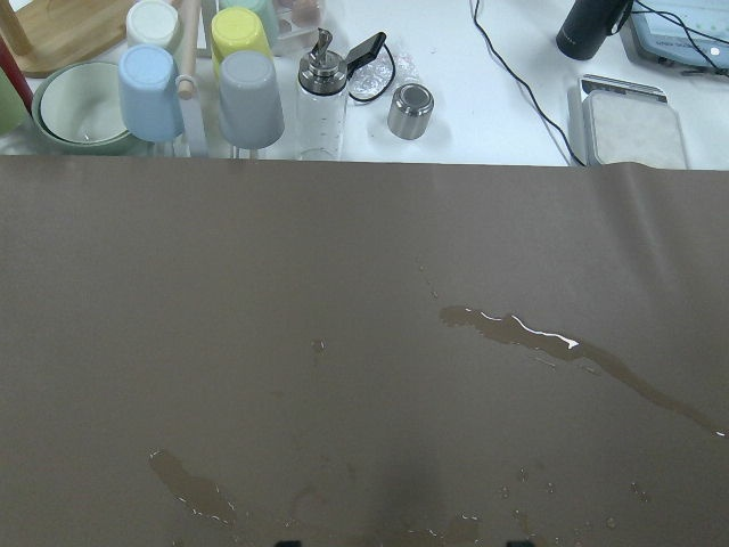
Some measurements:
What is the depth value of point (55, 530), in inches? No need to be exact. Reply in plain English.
Looking through the camera, point (55, 530) is about 16 in away.
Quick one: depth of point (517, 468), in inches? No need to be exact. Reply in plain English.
Point (517, 468) lies at roughly 18 in from the camera.
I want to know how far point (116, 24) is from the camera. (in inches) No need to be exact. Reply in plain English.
The distance between the lens and point (116, 24) is 29 in.
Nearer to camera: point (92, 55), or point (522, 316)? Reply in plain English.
From the camera's viewpoint, the closer of point (92, 55) and point (522, 316) is point (522, 316).
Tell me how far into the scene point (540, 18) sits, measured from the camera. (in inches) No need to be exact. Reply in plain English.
Measured from the camera, point (540, 18) is 35 in away.
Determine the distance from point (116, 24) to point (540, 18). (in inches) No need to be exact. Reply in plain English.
The estimated distance from point (540, 18) to point (116, 24) is 26 in.
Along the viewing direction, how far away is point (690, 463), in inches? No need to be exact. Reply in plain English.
Measured from the camera, point (690, 463) is 19 in away.
